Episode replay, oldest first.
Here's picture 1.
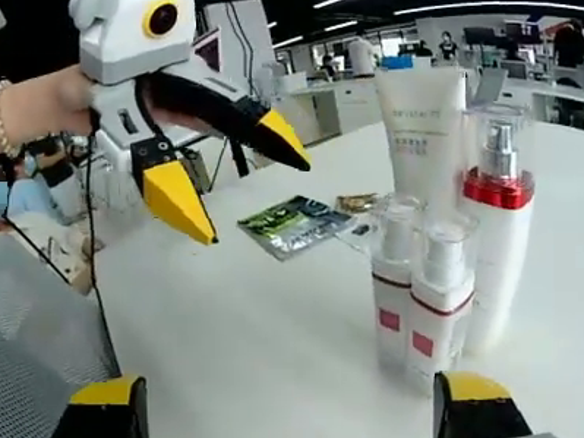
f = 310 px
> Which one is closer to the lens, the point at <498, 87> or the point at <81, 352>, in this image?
The point at <81, 352>.
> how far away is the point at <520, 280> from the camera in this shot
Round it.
0.2 m.
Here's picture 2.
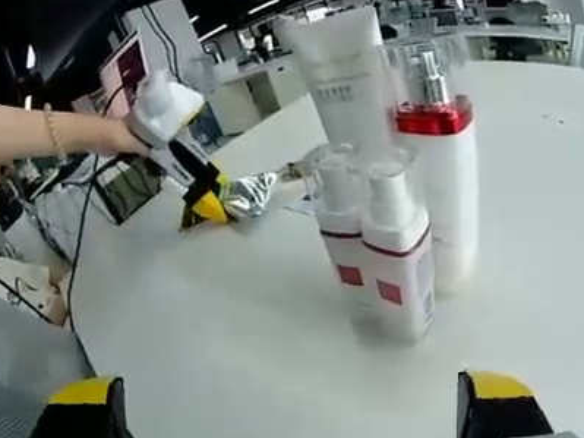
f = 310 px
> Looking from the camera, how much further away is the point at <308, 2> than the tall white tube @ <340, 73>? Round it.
4.5 m.
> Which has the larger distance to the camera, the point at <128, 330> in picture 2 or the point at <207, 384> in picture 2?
The point at <128, 330> in picture 2.
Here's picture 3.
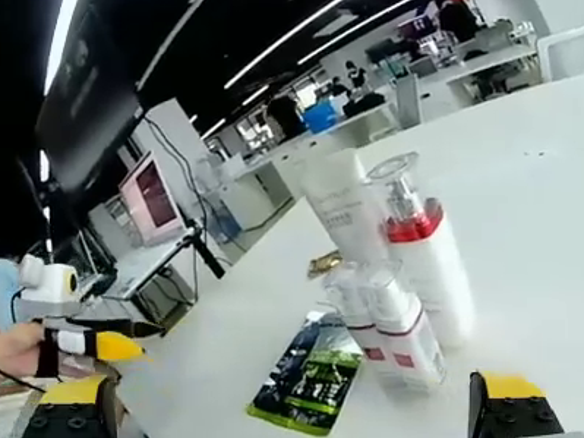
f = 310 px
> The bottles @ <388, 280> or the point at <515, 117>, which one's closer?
The bottles @ <388, 280>.
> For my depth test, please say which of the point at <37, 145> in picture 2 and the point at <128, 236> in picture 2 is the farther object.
The point at <128, 236> in picture 2.
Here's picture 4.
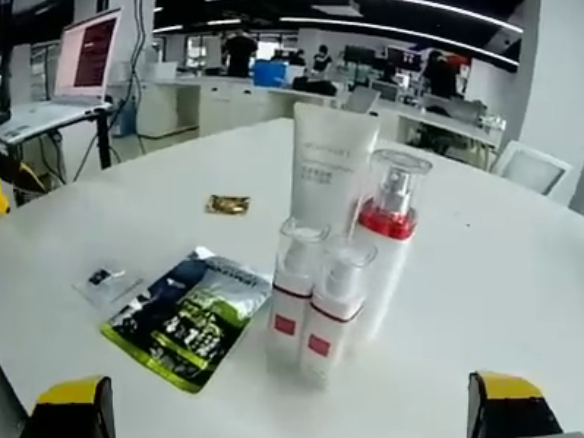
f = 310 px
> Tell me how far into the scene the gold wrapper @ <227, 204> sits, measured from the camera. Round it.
0.5 m.
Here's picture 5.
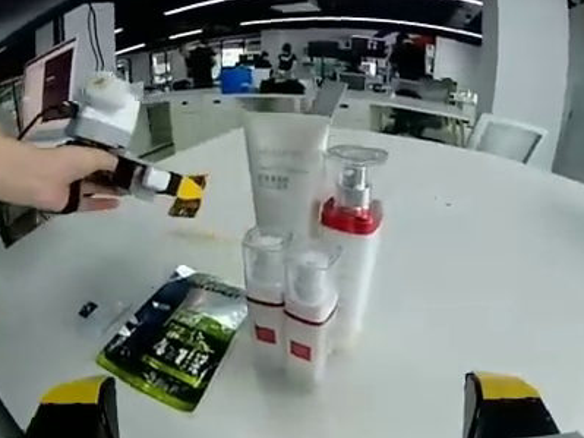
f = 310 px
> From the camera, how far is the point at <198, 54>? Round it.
4.0 m.
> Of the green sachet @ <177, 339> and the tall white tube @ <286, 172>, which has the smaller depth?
The tall white tube.
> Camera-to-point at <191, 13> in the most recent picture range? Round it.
4.2 m.
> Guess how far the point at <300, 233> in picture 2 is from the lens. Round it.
0.3 m.
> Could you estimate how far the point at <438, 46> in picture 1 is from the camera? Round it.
4.5 m.
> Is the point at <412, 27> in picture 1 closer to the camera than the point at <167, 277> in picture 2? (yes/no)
No.
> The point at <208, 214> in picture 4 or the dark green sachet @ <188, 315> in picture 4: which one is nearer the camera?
The dark green sachet @ <188, 315> in picture 4.
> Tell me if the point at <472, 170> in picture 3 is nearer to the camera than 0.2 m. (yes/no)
No.
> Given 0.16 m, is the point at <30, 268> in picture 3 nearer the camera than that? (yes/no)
No.
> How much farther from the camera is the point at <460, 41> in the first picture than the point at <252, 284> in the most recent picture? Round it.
4.0 m.
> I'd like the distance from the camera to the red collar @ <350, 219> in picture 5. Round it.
0.2 m.
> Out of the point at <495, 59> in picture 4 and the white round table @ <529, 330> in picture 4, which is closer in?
The white round table @ <529, 330> in picture 4.
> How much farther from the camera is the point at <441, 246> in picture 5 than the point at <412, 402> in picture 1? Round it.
0.2 m.
